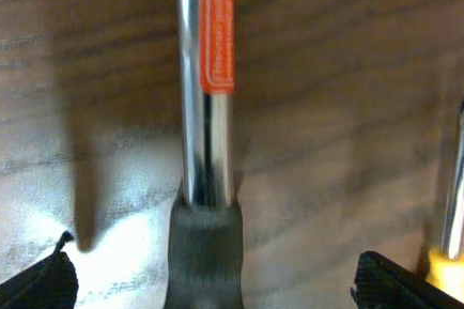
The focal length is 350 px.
Work out how far left or right the yellow-and-black screwdriver is from the claw. -> 3 inches to the right.
Give the depth of the yellow-and-black screwdriver relative to the camera. -> About 4 inches.
